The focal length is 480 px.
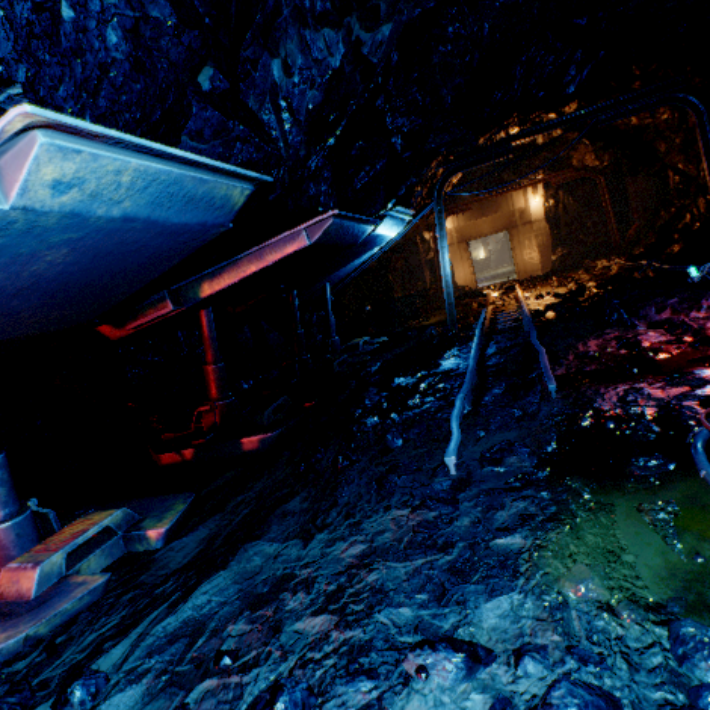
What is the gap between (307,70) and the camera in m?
3.49

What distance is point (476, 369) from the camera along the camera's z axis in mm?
6591

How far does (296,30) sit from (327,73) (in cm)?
32

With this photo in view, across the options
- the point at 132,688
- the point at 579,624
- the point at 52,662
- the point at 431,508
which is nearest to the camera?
the point at 579,624

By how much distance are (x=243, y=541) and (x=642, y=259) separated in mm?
12311

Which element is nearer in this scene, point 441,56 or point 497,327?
point 441,56

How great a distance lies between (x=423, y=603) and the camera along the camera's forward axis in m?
2.17

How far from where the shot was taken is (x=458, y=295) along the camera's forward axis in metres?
21.0

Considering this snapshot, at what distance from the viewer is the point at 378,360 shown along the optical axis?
9716 millimetres

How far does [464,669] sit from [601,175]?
20.8m

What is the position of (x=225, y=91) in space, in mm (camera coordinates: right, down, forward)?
(-841, -1694, 3245)

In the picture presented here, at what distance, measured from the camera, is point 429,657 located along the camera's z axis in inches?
70.2

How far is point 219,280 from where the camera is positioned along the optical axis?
15.9 ft

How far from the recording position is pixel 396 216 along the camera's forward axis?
300 inches

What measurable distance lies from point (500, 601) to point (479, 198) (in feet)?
63.9

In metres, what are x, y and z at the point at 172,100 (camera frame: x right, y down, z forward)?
(-0.97, -1.34, 2.64)

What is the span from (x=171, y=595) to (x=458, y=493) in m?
1.86

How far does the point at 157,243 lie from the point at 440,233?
877cm

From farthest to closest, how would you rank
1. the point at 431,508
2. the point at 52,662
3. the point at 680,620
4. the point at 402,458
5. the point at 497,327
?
the point at 497,327 > the point at 402,458 > the point at 431,508 > the point at 52,662 > the point at 680,620

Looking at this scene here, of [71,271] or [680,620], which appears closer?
[680,620]

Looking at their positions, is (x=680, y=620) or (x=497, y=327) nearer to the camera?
(x=680, y=620)

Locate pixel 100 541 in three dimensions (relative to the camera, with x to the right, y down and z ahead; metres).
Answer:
(-1.83, 1.35, 3.34)

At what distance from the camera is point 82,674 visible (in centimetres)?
203
